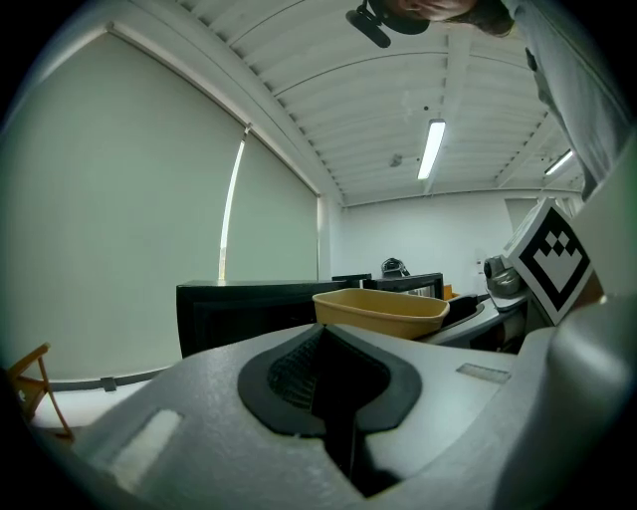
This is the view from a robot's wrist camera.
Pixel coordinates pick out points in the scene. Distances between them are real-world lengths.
What is the distance between point <433, 154> and point <419, 239>, measured point to point?
186 cm

distance camera point <195, 258>
85 cm

Tell me if point <419, 239> is farther away than point <421, 177>. Return a boolean.
true

Work out how far point <296, 232> is from the camera's viewpoint.
204 cm

How far into the scene is point <252, 213>, counting from the camera?
133 cm

distance camera point <206, 133>
84 cm

